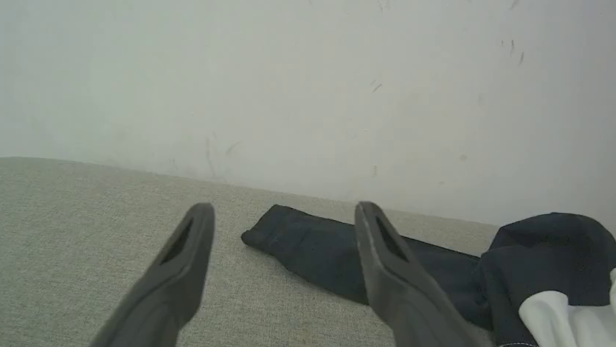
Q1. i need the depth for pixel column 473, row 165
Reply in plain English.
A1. I'd estimate 22.2 inches.

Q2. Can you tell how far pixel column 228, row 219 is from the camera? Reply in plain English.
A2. About 14.5 inches.

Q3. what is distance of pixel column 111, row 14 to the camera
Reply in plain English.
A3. Somewhere near 19.1 inches.

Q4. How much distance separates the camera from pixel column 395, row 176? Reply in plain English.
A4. Estimated at 22.9 inches.

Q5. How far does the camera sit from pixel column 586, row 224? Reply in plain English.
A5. Maybe 11.3 inches.

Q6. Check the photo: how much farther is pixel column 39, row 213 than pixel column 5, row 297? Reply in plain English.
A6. Estimated 3.6 inches.

